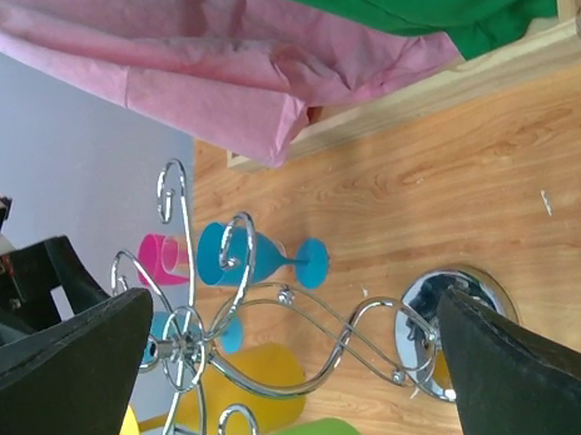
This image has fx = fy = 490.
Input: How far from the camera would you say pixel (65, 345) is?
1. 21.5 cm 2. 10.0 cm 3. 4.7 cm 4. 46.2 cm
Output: 2. 10.0 cm
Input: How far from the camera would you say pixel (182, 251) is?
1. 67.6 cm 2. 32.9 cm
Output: 1. 67.6 cm
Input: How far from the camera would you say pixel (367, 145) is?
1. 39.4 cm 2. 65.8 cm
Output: 2. 65.8 cm
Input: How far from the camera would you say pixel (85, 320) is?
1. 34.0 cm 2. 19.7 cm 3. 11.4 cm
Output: 3. 11.4 cm
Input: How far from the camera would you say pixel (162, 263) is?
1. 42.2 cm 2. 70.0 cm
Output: 2. 70.0 cm
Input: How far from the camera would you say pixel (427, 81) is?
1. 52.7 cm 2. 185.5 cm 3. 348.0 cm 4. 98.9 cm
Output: 1. 52.7 cm
